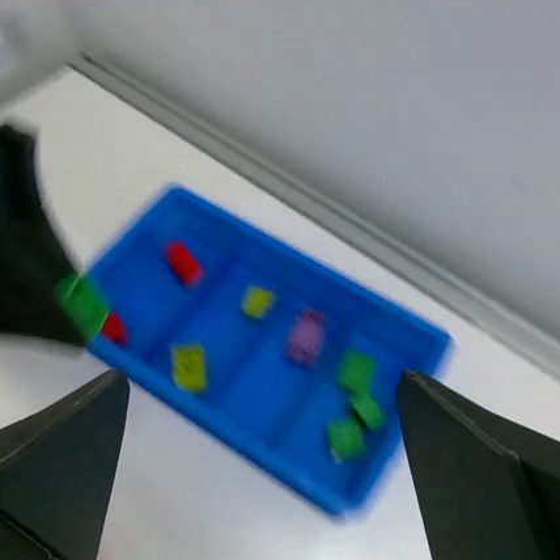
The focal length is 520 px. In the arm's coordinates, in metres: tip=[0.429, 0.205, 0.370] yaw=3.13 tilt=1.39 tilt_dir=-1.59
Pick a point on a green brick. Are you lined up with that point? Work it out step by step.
Green brick: at (347, 444)
Spot straight below the gripper: (258, 536)
Gap right in the image ~ 0.085 m
Gap up in the image ~ 0.079 m
Image right, in the arm's axes = (cos(yaw), sin(yaw)) = (cos(3.13), sin(3.13)) = (-1.000, 0.012)
Image up, in the arm's axes = (-sin(yaw), cos(yaw)) = (-0.012, -1.000)
Move = gap right * image right + gap up * image up = 0.085 * (-1.000, 0.012) + 0.079 * (-0.012, -1.000) = (-0.086, -0.078) m
New position = tip + move = (0.429, 0.205) + (-0.086, -0.078) = (0.343, 0.127) m
Distance to move = sqrt((-0.086)**2 + (-0.078)**2) = 0.116 m
Lined up (within 0.02 m)? 0.116 >= 0.02, so no
